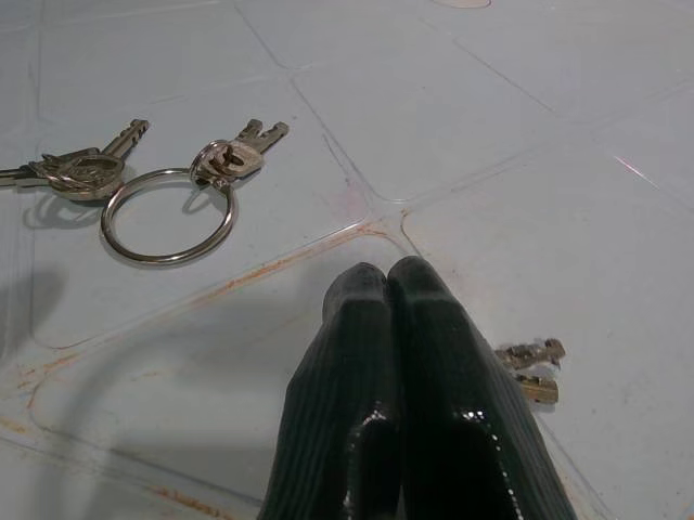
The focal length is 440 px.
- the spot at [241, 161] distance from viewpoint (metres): 0.158
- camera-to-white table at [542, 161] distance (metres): 0.174
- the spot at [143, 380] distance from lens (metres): 0.104
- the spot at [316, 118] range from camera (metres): 0.187
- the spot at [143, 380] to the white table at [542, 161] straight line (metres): 0.158
